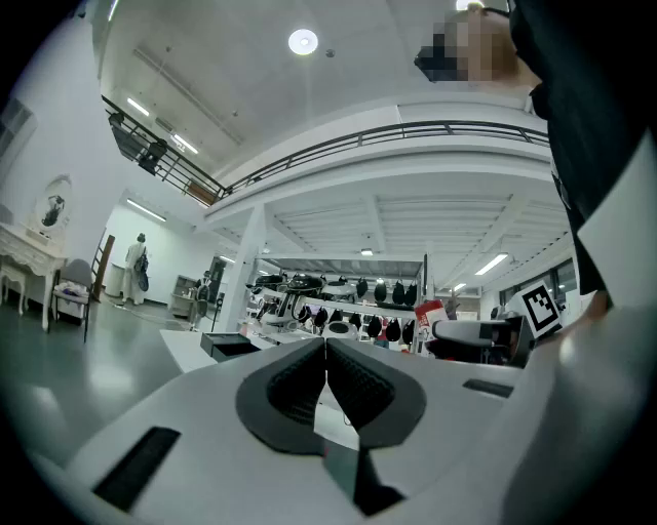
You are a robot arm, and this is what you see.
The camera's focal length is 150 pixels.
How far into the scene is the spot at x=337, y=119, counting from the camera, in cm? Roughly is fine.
approximately 262 centimeters
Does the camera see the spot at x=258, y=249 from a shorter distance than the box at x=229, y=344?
no
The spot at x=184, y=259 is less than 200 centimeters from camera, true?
no
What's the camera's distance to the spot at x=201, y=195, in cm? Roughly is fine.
approximately 324 centimeters
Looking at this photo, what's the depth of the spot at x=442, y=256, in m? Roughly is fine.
approximately 3.04 meters
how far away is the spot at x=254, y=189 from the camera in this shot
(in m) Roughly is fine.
approximately 2.25 meters
